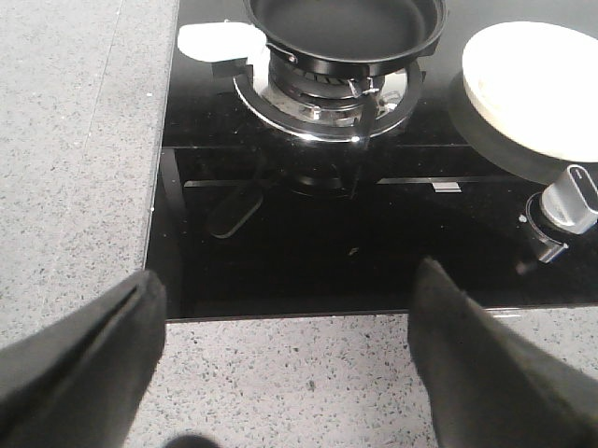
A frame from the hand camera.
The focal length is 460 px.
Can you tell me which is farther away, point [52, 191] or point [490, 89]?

point [490, 89]

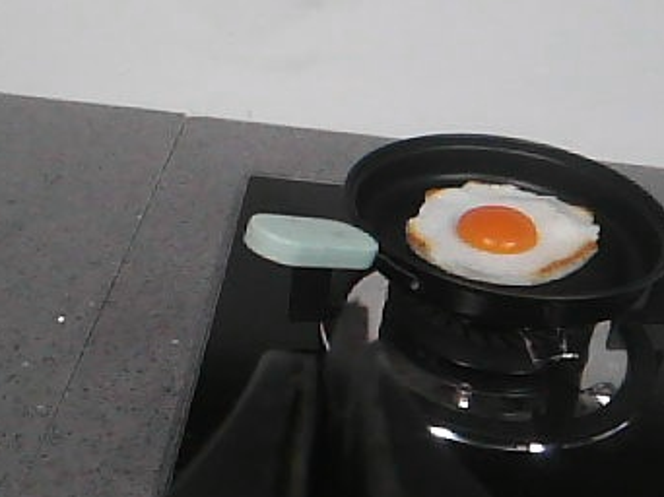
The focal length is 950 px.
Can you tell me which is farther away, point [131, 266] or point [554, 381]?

point [131, 266]

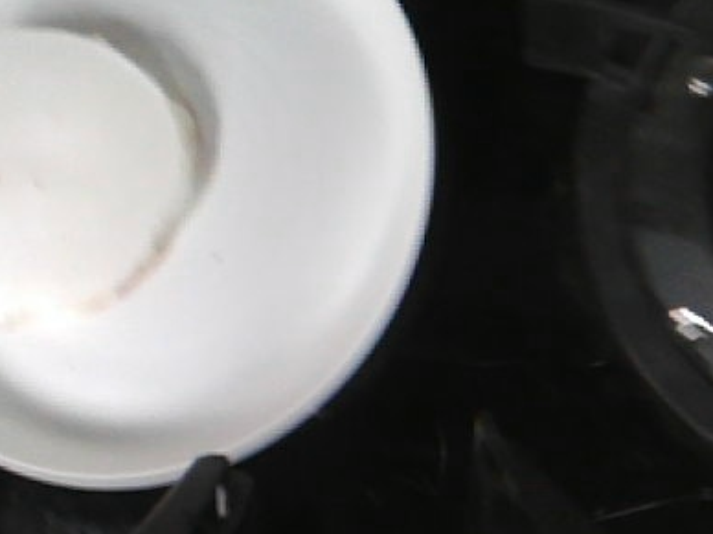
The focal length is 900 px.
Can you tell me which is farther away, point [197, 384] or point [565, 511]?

point [197, 384]

